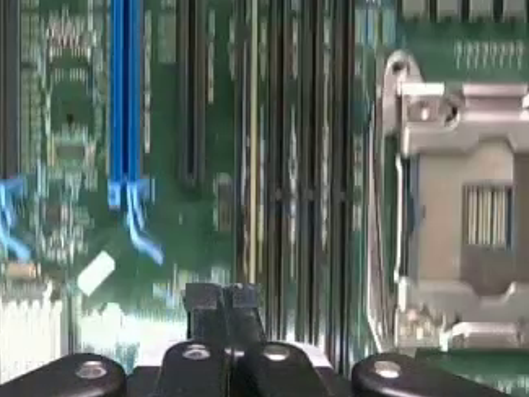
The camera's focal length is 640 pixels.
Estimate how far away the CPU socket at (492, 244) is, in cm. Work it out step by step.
True size ≈ 8.5 cm
Edges: (489, 83), (495, 348)
Size in pixels = √((495 − 489)² + (348 − 83)²) = 265 px
Depth = focal length × true size ÷ size in pixels = 640 × 8.5 ÷ 265 = 20.5 cm
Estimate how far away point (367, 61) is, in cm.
20.7
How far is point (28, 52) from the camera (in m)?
0.211
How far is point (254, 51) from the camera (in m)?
0.207
